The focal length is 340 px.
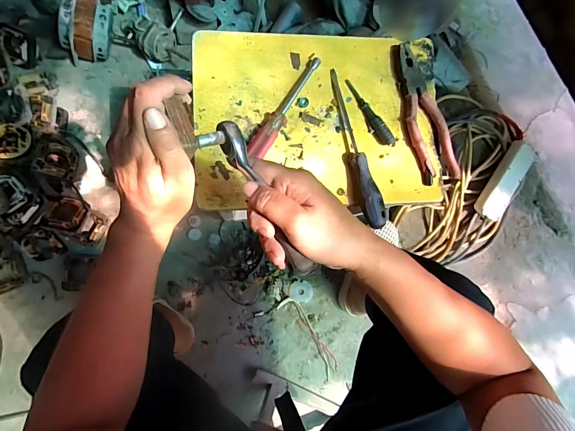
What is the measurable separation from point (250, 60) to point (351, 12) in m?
0.538

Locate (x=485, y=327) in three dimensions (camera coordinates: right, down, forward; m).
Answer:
(0.187, 0.106, 0.320)

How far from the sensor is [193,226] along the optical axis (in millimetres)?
833

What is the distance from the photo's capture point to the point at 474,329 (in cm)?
31.3

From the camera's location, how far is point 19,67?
79.2cm

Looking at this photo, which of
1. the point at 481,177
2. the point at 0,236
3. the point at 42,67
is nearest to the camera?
the point at 0,236

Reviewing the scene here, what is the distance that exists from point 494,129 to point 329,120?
714 millimetres

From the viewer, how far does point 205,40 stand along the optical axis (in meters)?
0.434

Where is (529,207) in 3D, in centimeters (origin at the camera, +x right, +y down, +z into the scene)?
(68.5, -2.4, 95.6)

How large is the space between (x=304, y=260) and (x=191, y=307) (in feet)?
2.059

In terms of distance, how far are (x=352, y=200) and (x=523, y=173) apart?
0.718m

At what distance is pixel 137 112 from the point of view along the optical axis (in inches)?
10.26

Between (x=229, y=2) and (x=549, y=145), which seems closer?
(x=229, y=2)

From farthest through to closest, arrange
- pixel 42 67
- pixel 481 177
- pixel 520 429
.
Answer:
pixel 481 177 → pixel 42 67 → pixel 520 429

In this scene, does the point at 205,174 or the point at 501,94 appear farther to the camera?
the point at 501,94

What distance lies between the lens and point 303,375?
2.715 feet

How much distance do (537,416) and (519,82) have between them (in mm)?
1100

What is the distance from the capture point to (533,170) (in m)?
0.967

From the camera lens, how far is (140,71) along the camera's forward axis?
0.859m

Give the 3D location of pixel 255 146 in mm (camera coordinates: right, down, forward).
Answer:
(-40, -85, 416)

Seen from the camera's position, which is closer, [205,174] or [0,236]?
[205,174]

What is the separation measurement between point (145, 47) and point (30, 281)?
23.87 inches

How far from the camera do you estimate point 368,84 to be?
46.7cm
